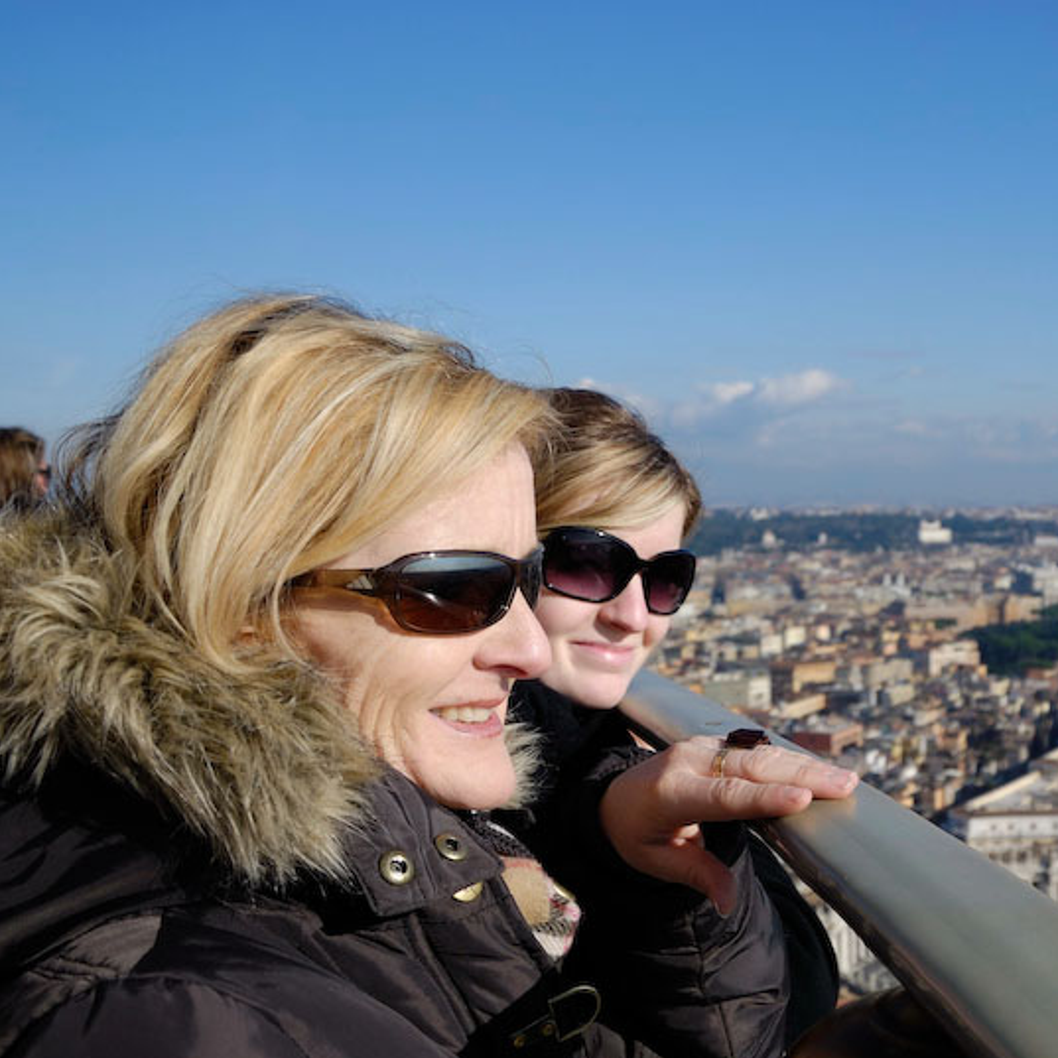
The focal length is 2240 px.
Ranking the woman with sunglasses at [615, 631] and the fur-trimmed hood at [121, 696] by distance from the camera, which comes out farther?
the woman with sunglasses
